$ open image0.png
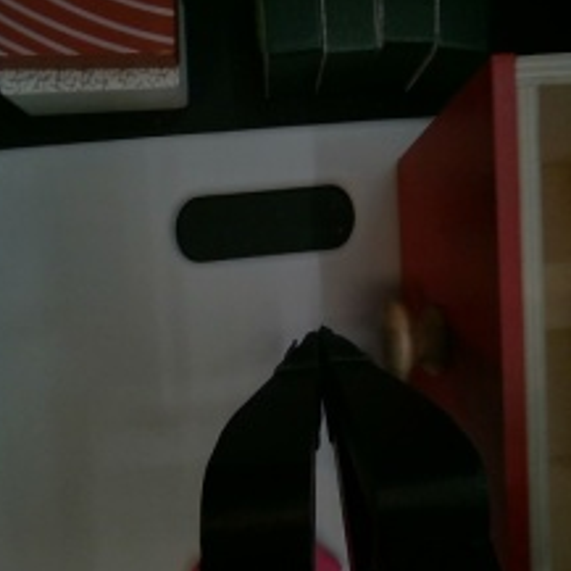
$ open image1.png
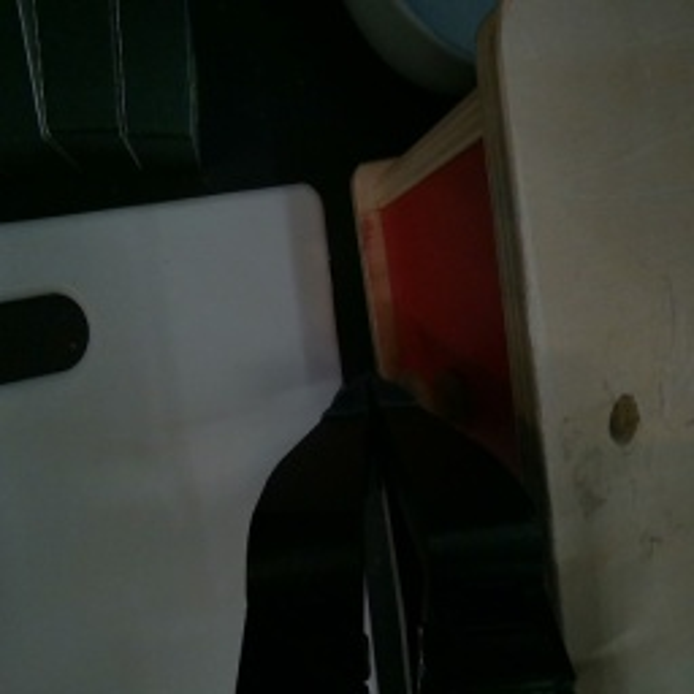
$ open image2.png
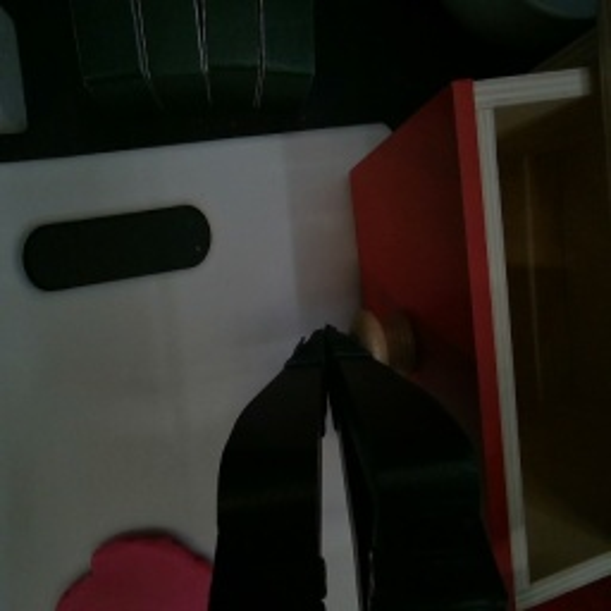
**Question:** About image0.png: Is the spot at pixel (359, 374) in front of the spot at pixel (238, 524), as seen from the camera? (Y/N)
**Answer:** N

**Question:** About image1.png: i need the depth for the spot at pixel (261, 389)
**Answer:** 18.0 cm

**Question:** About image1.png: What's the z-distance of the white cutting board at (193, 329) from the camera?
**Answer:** 17.3 cm

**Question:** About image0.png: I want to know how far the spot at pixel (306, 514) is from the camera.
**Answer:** 6.9 cm

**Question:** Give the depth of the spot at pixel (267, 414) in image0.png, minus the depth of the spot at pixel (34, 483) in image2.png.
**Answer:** -7.8 cm

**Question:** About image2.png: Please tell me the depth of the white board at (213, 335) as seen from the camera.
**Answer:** 18.1 cm

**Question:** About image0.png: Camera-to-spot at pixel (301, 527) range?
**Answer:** 6.9 cm

